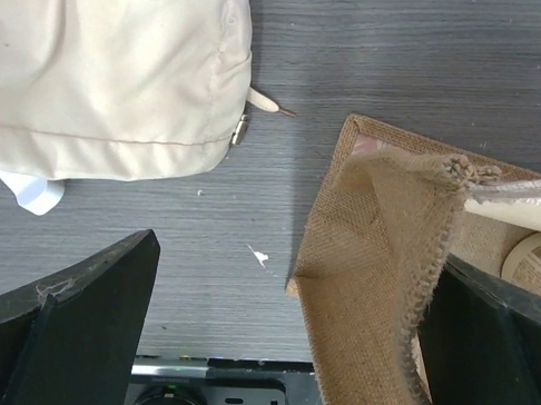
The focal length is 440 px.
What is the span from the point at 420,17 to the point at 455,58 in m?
0.04

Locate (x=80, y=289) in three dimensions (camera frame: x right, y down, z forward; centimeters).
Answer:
(-4.0, 1.9, 9.4)

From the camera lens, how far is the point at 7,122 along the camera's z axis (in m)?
0.23

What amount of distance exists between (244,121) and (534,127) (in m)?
0.21

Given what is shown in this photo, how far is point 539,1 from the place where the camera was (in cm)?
27.2

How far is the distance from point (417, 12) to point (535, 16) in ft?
0.26

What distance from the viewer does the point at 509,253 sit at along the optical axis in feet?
1.06

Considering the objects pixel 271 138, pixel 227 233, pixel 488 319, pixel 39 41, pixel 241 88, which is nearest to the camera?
pixel 488 319

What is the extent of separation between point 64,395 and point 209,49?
0.22 meters

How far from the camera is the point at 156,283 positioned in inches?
14.19

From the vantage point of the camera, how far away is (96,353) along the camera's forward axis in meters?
0.10

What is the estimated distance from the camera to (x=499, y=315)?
0.09 metres

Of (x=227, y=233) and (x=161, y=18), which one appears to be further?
(x=227, y=233)

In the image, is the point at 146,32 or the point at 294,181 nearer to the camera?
the point at 146,32

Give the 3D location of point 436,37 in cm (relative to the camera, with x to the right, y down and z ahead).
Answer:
(11.1, -11.1, 28.4)

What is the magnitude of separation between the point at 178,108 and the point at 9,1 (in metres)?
0.10

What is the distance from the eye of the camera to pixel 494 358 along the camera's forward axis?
0.09 meters

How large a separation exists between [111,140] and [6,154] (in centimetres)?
5.9

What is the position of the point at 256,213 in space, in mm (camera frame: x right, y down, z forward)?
(-10, 8, 335)

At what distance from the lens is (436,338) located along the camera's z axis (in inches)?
4.70

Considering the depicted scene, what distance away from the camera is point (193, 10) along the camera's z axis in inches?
9.58

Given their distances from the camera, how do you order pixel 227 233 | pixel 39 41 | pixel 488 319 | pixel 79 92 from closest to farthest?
pixel 488 319, pixel 39 41, pixel 79 92, pixel 227 233

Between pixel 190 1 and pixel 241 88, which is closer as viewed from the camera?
pixel 190 1
